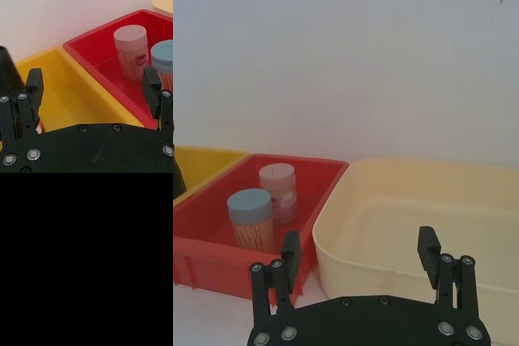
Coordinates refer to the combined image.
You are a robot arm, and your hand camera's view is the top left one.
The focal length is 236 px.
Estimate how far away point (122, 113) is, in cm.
25.8
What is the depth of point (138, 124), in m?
0.241
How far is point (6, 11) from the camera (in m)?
0.400
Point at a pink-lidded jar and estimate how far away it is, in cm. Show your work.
Position in the image: (130, 52)
Opposite edges: (129, 25), (133, 80)
Size in pixels = √((133 − 129)² + (80 − 25)²) = 55 px
Real size ≈ 9.3 cm
Distance = focal length × real size ÷ size in pixels = 236 × 9.3 ÷ 55 = 39.9 cm
